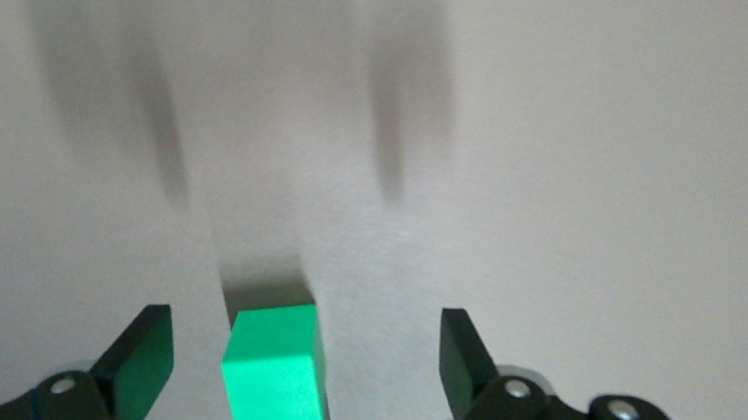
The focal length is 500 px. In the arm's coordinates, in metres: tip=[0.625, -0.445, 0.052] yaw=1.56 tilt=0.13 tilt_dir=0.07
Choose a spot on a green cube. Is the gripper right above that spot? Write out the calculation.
Green cube: pixel (270, 372)
Spot straight below the gripper: (313, 270)
Offset right in the image ~ -0.015 m
Offset up in the image ~ -0.022 m
Image right, in the arm's axes = (cos(yaw), sin(yaw)) = (cos(1.56), sin(1.56)) = (0.011, 1.000)
Image up, in the arm's axes = (-sin(yaw), cos(yaw)) = (-1.000, 0.011)
Move = offset right * image right + offset up * image up = -0.015 * (0.011, 1.000) + (-0.022) * (-1.000, 0.011) = (0.022, -0.015) m
Target = tip + move = (0.625, -0.445) + (0.022, -0.015) = (0.647, -0.460) m
Distance to move = sqrt(0.022**2 + (-0.015)**2) = 0.027 m
Lined up (within 0.02 m)? 0.027 >= 0.02, so no
